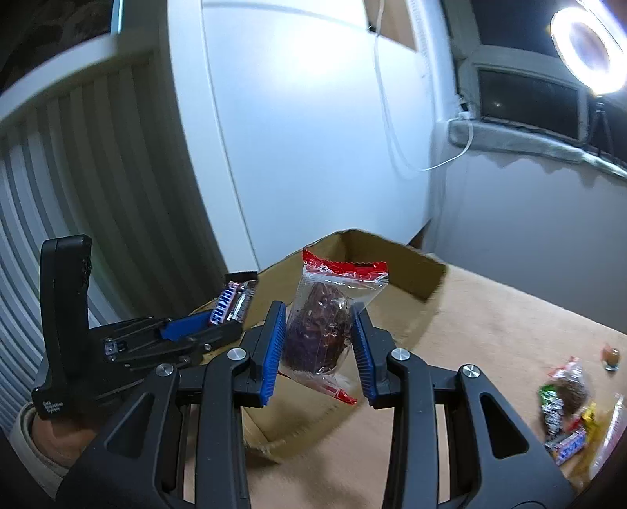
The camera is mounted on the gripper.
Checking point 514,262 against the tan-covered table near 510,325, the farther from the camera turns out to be point 514,262.
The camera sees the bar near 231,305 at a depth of 193 mm.
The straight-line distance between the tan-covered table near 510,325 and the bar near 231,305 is 313 mm.
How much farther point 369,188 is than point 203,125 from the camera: 236 mm.
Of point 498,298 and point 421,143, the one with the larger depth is point 421,143.
